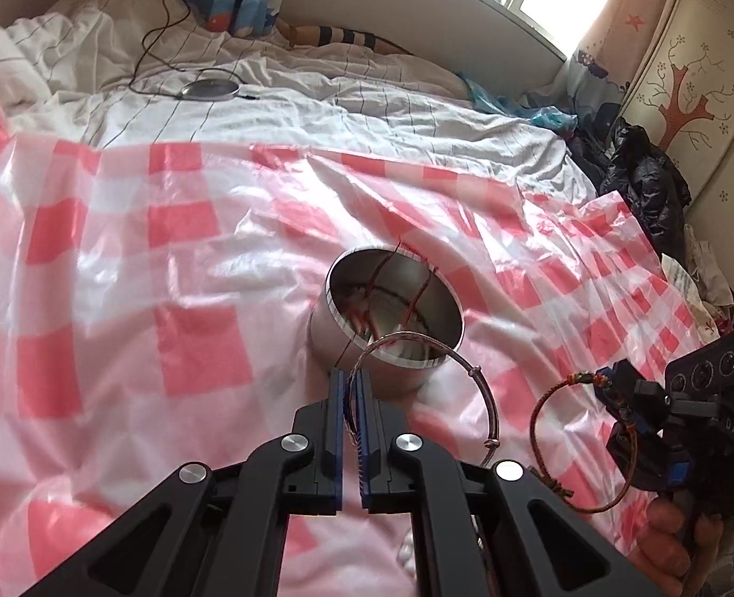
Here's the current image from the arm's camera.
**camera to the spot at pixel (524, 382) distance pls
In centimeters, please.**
27.1 cm

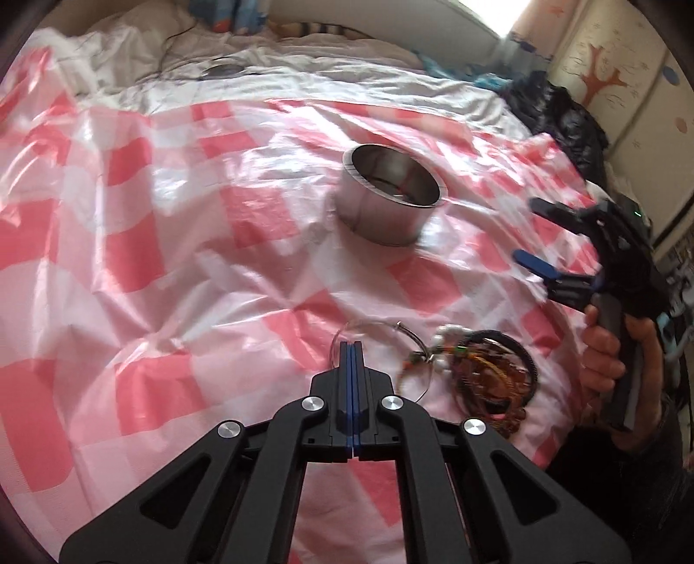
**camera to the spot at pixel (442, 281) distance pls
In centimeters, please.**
23.3 cm

